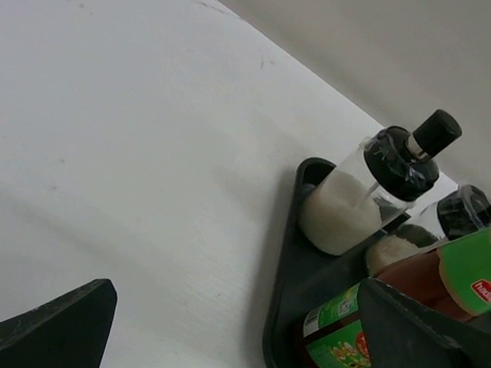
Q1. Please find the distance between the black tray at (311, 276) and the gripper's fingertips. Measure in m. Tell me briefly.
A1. Around 0.211 meters to the black tray.

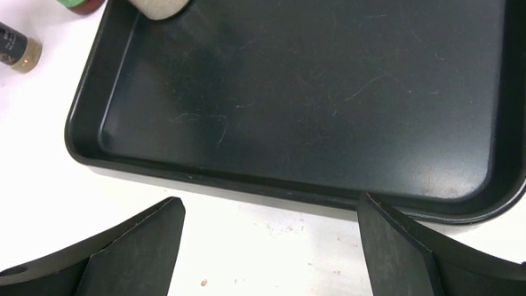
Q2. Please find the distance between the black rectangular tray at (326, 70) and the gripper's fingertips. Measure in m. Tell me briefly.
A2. Around 0.137 meters to the black rectangular tray.

